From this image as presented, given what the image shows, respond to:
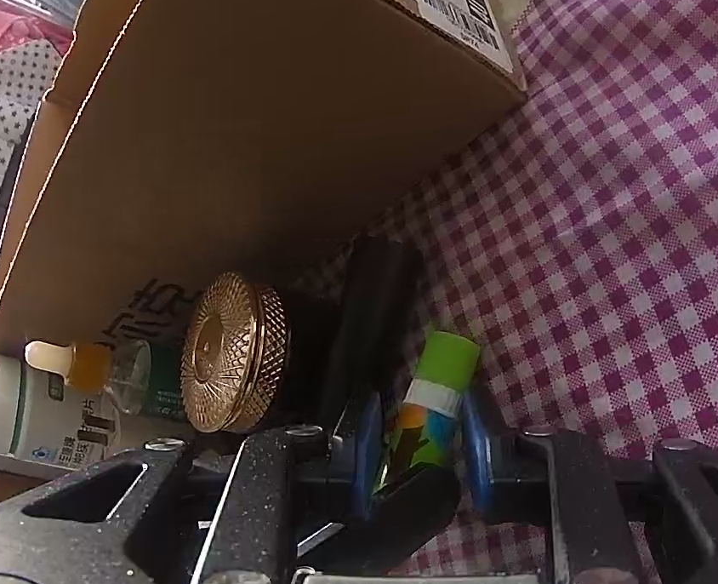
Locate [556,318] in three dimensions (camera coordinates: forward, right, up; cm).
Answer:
(15.0, 4.8, -0.7)

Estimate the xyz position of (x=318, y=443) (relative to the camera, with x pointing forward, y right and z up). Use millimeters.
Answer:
(99, -7, -24)

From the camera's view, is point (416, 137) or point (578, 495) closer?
point (578, 495)

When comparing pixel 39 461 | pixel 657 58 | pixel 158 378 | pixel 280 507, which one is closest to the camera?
pixel 280 507

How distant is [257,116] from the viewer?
16.7cm

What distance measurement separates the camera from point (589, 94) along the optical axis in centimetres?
15.6

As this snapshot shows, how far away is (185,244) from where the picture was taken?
21.7 cm

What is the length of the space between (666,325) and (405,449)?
0.062 metres

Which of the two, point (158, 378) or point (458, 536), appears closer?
point (458, 536)

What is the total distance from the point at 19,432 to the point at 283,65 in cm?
22.2

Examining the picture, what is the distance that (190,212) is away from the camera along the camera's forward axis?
0.660 feet

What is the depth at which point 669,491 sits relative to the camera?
0.242 ft

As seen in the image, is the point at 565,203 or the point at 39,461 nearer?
the point at 565,203

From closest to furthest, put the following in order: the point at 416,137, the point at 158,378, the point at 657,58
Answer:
the point at 657,58 < the point at 416,137 < the point at 158,378

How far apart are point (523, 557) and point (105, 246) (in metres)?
0.167

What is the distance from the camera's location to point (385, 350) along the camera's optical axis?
0.184 m

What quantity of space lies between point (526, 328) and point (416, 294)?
0.043 meters

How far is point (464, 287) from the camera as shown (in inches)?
6.95

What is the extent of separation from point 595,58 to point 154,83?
117 millimetres

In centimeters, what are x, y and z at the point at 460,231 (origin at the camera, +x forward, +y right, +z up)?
(18.3, 2.9, 1.8)

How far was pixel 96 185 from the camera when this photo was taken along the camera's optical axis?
18.2cm

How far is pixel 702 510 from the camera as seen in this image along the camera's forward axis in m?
0.066

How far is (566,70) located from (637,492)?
125mm
